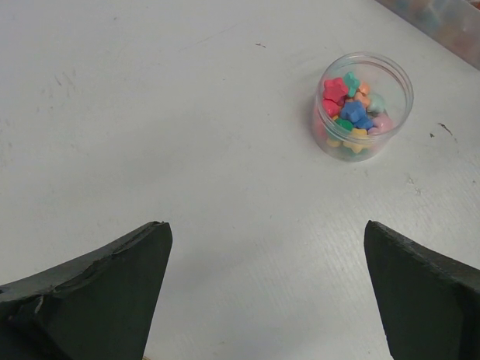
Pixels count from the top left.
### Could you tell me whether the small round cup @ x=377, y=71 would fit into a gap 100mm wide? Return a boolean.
true

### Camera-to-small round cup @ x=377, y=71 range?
305mm

